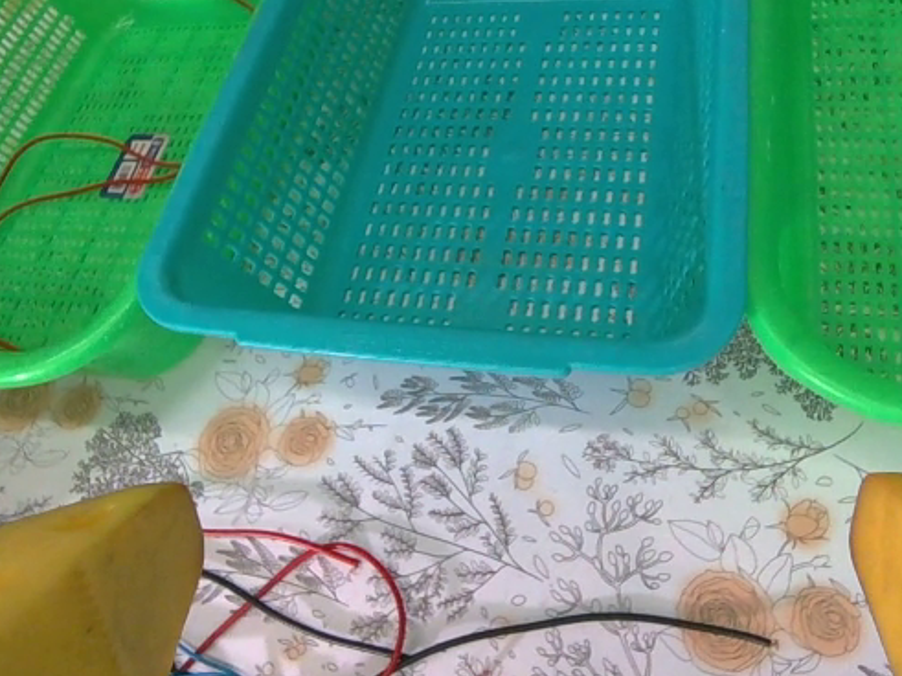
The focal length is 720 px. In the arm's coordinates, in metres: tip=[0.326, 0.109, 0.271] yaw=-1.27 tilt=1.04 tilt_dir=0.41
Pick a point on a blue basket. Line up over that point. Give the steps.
Blue basket: at (469, 155)
Spot straight below the gripper: (632, 655)
Offset right in the picture ~ -0.074 m
Offset up in the picture ~ 0.278 m
Picture right, in the arm's axes = (cos(yaw), sin(yaw)) = (cos(-1.27), sin(-1.27)) = (0.296, -0.955)
Picture up, in the arm's axes = (-sin(yaw), cos(yaw)) = (0.955, 0.296)
Move = offset right * picture right + offset up * picture up = -0.074 * (0.296, -0.955) + 0.278 * (0.955, 0.296) = (0.244, 0.153) m
Goal = tip + move = (0.326, 0.109) + (0.244, 0.153) = (0.570, 0.262) m
Distance to move = sqrt(0.244**2 + 0.153**2) = 0.288 m
Already lined up (within 0.02 m)? 0.288 >= 0.02, so no
